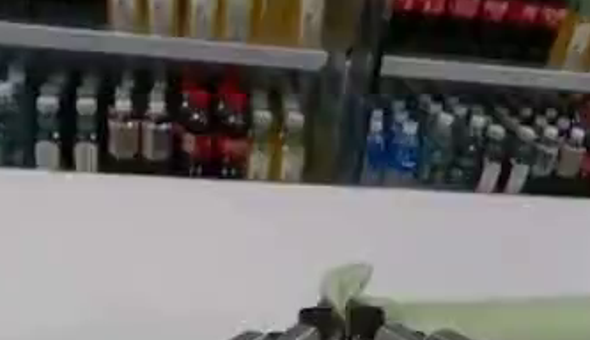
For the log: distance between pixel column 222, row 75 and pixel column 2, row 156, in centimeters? They're about 49.3 centimeters apart.
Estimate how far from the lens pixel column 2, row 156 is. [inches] Somewhere near 46.5 inches.
